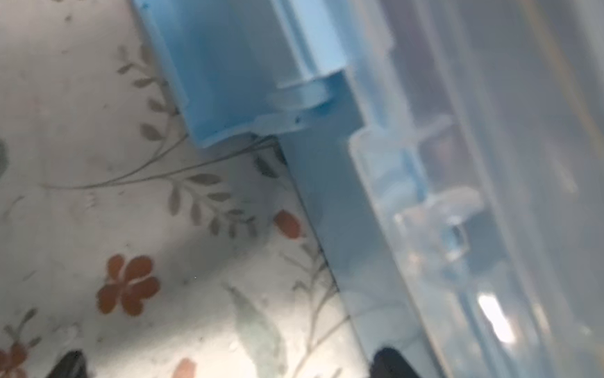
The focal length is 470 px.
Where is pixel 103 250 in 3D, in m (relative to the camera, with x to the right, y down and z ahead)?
(-0.055, 0.016, 0.125)

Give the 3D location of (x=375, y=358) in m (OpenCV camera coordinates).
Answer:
(0.013, 0.029, 0.099)

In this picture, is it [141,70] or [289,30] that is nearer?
[289,30]

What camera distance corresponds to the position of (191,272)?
13.4 centimetres

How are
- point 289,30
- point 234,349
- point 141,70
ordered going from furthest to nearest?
point 234,349, point 141,70, point 289,30

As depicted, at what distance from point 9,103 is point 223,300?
3.06 inches

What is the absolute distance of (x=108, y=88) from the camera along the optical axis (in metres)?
0.12

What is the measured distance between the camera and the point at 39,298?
0.12 meters

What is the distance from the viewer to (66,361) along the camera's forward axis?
0.09 meters

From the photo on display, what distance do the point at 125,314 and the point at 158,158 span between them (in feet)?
0.13

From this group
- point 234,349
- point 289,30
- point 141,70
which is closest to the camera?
point 289,30

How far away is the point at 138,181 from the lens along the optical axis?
12.6 centimetres

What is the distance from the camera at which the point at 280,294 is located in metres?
0.14

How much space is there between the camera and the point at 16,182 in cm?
11.4

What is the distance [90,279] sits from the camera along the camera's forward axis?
4.91 inches

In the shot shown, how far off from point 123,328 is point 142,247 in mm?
21

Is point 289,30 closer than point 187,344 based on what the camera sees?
Yes

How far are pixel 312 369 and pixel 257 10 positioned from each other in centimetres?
10.5

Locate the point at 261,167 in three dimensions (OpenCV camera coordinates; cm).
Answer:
(-1.3, -0.6, 13.8)

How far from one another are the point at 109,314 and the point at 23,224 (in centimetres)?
3.3

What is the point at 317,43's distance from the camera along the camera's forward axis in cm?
8.4

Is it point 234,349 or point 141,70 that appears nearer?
point 141,70
